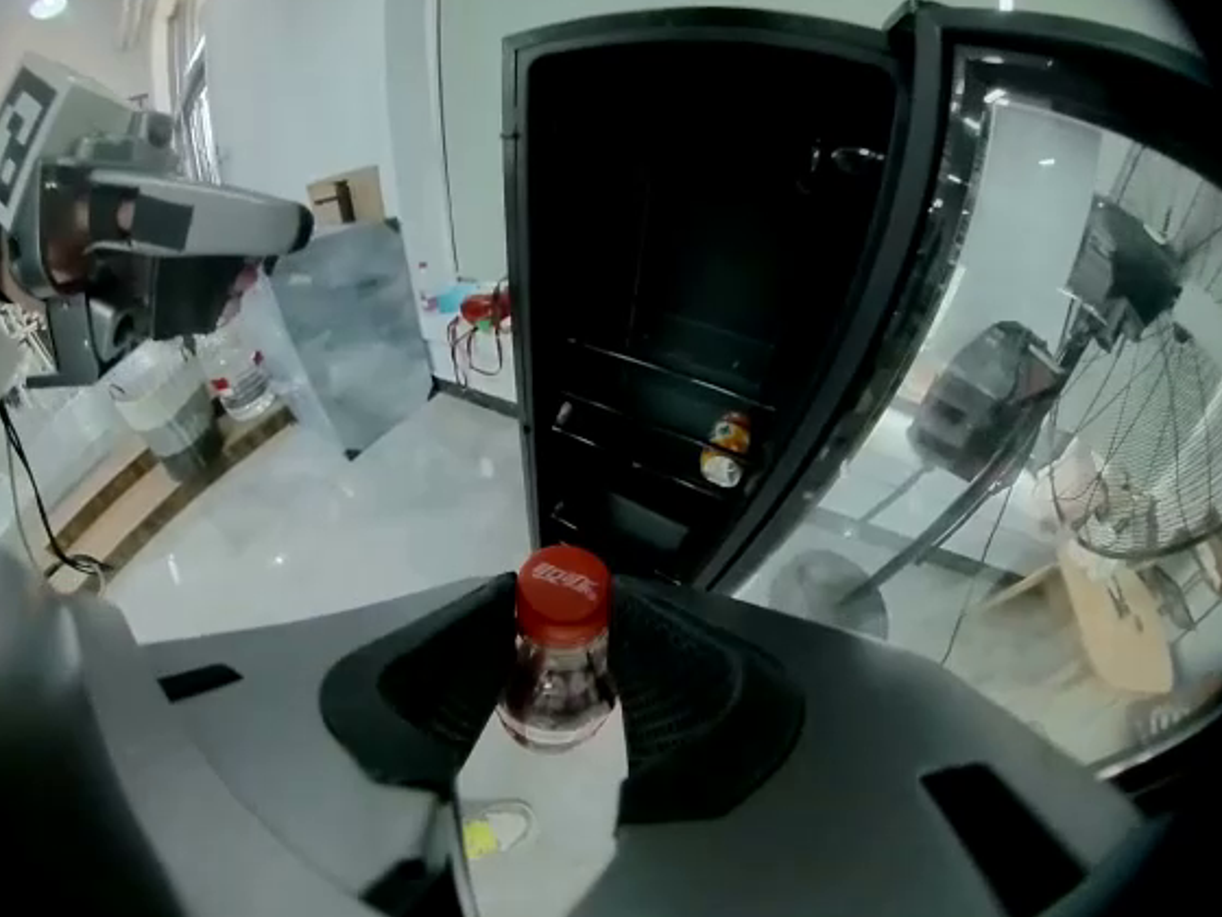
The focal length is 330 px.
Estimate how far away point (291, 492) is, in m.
1.044
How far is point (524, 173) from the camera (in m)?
0.300
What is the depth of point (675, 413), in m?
0.687
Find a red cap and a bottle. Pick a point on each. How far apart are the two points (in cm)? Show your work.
Red cap: at (564, 584), depth ≈ 8.0 cm
Bottle: at (559, 691), depth ≈ 7.8 cm
Offset in the image plane ≈ 3.4 cm
Depth offset = 8.0 - 7.8 = 0.2 cm
Distance = sqrt(offset in the image plane^2 + depth offset^2) = sqrt(3.4^2 + 0.2^2) = 3.4 cm
